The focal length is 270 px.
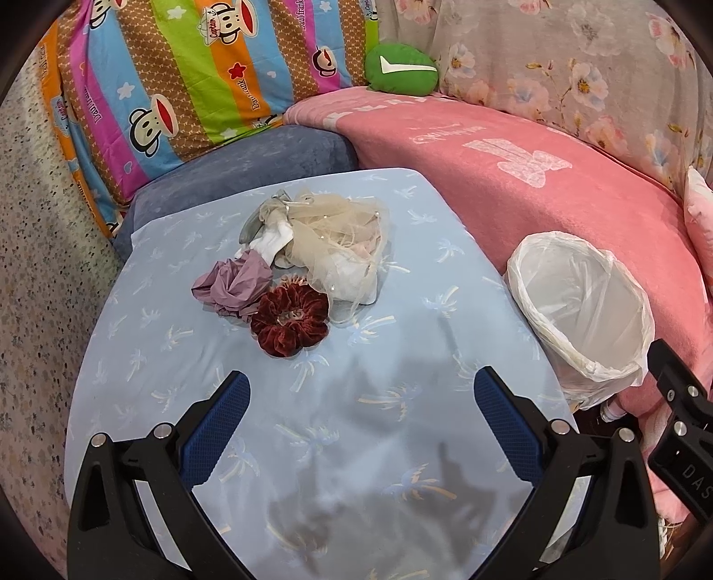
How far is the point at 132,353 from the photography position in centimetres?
27.7

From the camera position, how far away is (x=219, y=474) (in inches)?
7.36

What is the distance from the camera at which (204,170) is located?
0.71 m

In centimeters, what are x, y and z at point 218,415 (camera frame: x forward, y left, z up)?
(8.0, 5.1, -4.3)

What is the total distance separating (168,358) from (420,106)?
1020mm

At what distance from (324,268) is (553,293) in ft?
1.36

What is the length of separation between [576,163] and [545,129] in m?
0.32

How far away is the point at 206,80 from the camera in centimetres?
61.2

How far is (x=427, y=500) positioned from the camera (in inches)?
6.78

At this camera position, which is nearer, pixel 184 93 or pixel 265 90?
pixel 184 93

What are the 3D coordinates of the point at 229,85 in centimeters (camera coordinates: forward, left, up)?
(68.9, 47.7, 73.7)

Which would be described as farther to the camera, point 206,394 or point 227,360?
point 227,360

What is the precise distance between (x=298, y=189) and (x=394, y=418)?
452 mm

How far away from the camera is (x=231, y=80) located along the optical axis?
2.233 feet

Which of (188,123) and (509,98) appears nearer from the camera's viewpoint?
(188,123)

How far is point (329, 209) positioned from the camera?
315mm

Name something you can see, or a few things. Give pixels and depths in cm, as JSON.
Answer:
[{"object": "netting", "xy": [339, 241], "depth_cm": 30.3}, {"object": "table", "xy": [170, 357], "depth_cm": 27.3}, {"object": "scrunchie", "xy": [290, 319], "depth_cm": 28.7}]

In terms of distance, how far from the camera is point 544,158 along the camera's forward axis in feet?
1.66
